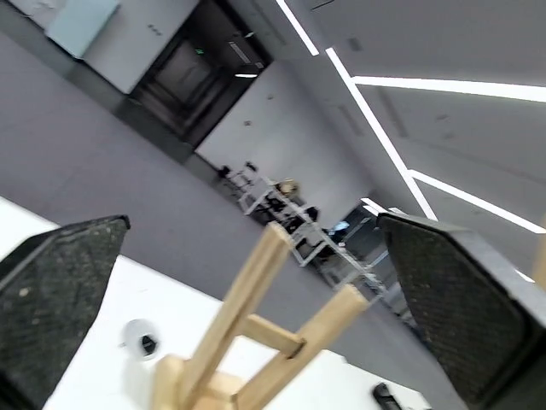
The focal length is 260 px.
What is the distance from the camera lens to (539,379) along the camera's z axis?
4.1 centimetres

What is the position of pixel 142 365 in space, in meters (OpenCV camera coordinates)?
(-0.150, 0.184, 0.312)

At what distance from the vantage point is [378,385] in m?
0.751

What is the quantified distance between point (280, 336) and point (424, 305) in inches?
10.88

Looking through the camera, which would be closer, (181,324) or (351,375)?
(181,324)

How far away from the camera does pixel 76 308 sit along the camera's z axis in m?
0.067

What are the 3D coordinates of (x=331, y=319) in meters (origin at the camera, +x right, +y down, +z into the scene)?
(0.084, 0.140, 0.337)

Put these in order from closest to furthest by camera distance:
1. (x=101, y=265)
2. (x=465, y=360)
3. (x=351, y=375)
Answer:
(x=465, y=360) → (x=101, y=265) → (x=351, y=375)

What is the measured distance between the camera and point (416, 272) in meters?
0.073

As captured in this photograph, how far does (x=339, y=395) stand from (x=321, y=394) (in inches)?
3.46

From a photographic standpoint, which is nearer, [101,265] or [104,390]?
[101,265]

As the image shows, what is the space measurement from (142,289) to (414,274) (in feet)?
1.373

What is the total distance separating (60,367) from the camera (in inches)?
2.38

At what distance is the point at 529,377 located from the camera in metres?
0.043

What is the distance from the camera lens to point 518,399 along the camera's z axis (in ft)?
0.147

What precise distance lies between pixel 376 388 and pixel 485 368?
886 mm

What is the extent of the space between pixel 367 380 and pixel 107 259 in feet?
3.083

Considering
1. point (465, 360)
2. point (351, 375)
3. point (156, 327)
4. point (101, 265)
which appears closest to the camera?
point (465, 360)

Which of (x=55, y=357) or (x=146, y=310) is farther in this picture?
(x=146, y=310)

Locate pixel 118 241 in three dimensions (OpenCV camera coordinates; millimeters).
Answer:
(-51, 10, 89)

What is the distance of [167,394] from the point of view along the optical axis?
0.955ft

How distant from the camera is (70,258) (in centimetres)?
6.4

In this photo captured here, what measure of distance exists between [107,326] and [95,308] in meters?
0.301
